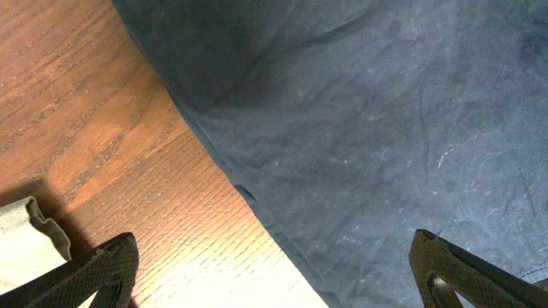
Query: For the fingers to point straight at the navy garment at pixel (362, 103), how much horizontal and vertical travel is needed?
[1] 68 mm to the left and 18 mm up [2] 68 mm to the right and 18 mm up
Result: [2]
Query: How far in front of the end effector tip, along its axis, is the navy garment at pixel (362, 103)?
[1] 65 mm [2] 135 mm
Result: [2]
